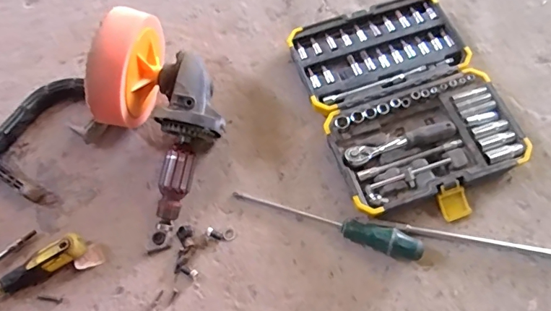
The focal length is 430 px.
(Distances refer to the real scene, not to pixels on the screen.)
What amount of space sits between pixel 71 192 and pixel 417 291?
468 millimetres

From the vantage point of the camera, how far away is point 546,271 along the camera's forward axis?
496 mm

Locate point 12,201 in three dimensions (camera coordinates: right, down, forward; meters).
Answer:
(-0.354, 0.062, 0.591)

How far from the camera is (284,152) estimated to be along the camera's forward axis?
585mm

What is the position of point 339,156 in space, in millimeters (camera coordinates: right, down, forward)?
(82, 1, 545)

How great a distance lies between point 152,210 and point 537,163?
1.683 feet

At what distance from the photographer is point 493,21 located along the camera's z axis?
2.137ft

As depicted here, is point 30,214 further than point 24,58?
No

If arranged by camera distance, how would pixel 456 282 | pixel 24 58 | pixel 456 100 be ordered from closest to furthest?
pixel 456 282 → pixel 456 100 → pixel 24 58

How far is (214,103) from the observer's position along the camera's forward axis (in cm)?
64.0

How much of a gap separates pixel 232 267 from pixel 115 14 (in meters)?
0.334

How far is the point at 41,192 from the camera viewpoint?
58.6cm

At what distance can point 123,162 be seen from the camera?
603 millimetres

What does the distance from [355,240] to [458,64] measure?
289 mm

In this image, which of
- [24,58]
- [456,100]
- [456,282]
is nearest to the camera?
[456,282]

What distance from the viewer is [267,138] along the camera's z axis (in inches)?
23.54

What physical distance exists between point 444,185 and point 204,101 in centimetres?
31.6

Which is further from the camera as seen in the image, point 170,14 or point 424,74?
point 170,14

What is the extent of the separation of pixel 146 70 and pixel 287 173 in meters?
0.226

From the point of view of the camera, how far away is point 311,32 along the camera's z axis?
0.635 metres

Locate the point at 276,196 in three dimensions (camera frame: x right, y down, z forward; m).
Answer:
(0.002, 0.054, 0.561)

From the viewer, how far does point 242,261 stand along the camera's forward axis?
53.5 cm
